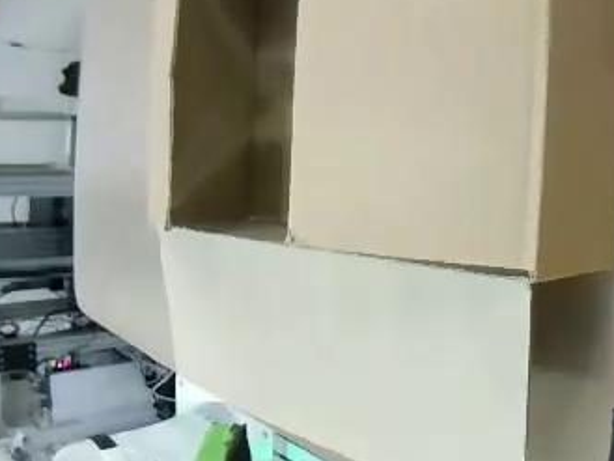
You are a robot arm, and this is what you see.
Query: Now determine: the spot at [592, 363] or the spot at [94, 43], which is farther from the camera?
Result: spot at [94, 43]
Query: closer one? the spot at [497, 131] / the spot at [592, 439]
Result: spot at [497, 131]
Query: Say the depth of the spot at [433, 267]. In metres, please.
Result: 0.334
